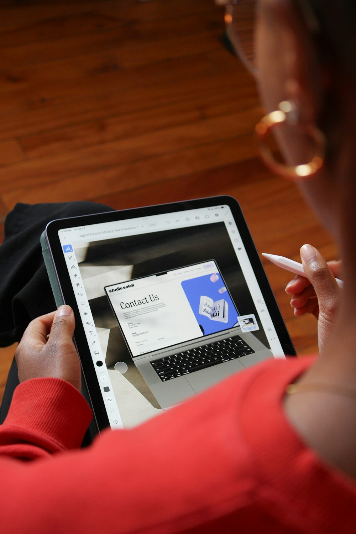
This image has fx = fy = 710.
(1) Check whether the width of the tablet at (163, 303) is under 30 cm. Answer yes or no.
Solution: Yes
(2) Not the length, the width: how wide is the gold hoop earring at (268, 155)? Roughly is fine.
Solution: 4 cm
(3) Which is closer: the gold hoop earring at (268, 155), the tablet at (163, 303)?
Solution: The gold hoop earring
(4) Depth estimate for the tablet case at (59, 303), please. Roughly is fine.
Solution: 57 cm
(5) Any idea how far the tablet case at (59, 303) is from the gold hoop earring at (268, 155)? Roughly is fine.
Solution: 25 cm
